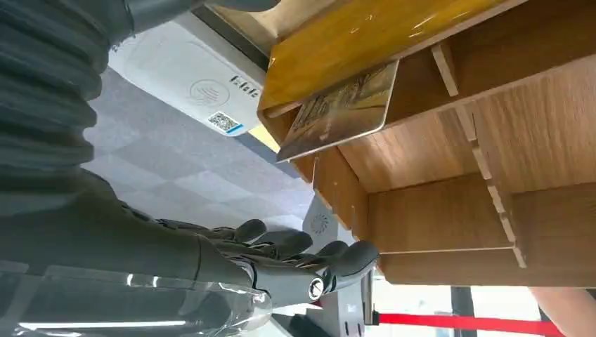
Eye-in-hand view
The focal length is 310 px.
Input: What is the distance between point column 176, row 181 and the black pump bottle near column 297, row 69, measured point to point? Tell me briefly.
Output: I can't see the black pump bottle here.
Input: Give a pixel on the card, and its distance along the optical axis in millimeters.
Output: column 342, row 109, 132 millimeters
